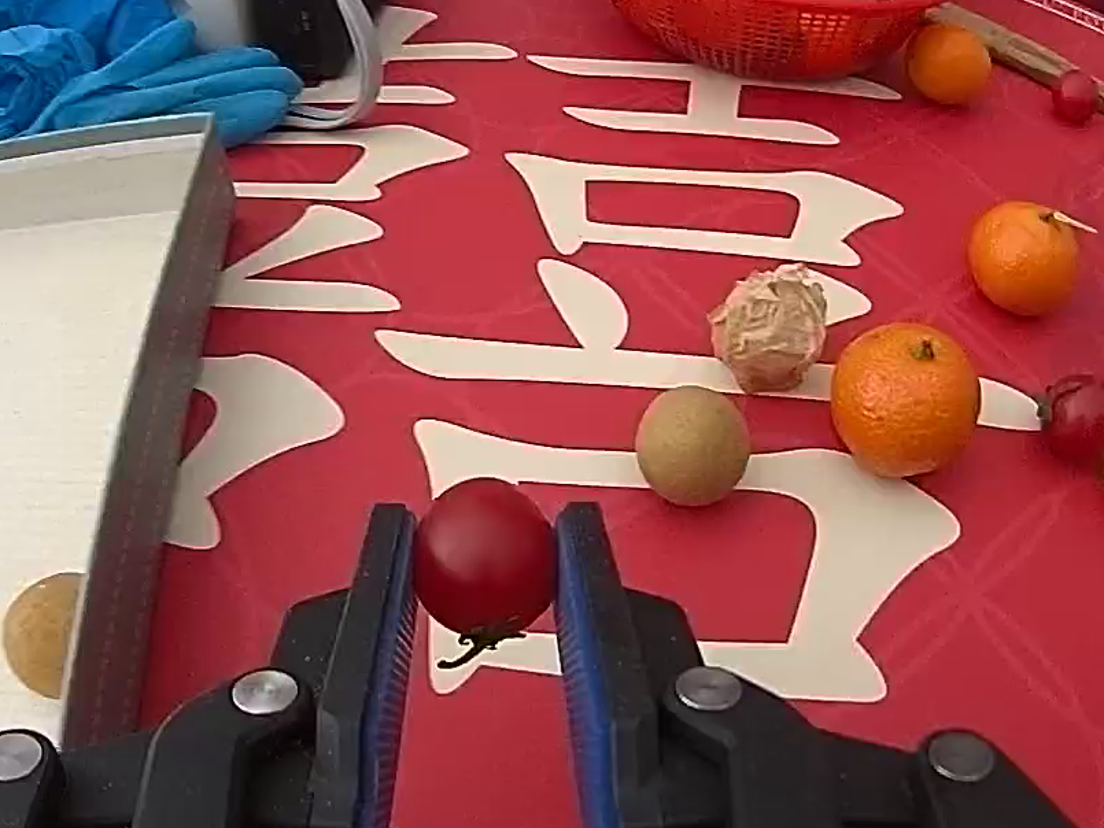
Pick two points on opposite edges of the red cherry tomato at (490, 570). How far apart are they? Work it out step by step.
True span ~ 2.2 cm
Edge pixels: (438, 495), (529, 627)
Apparent span = sqrt((529 - 438)**2 + (627 - 495)**2) = 160 px
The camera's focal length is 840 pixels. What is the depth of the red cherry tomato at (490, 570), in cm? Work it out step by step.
Depth = focal length * true span / apparent span = 840 * 2.2 / 160 = 11.6 cm
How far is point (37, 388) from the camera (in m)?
0.214
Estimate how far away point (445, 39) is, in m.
0.343
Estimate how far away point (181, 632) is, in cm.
16.8
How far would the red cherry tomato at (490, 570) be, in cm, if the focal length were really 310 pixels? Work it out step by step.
Depth = focal length * true span / apparent span = 310 * 2.2 / 160 = 4.3 cm
